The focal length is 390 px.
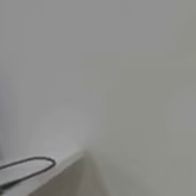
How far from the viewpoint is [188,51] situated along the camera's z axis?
2.367 ft

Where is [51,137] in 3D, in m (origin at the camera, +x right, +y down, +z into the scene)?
(-0.089, 0.081, 0.844)

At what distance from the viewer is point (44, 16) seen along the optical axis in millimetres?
833

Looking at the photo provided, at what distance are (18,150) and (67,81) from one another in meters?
0.18

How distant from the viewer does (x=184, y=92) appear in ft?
2.39

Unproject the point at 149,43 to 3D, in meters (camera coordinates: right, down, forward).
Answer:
(0.098, -0.103, 0.751)

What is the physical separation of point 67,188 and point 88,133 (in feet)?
0.41

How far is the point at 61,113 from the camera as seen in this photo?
0.83 meters

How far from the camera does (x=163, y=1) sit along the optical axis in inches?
28.93

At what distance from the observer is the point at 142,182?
0.77 meters

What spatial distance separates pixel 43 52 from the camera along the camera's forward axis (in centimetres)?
84.0

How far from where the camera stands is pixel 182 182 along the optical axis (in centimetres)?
73.9

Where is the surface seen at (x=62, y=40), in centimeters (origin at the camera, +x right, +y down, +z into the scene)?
(-6.4, -11.0, 82.1)

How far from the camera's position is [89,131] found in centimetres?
81.0

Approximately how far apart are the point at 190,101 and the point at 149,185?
0.19 m
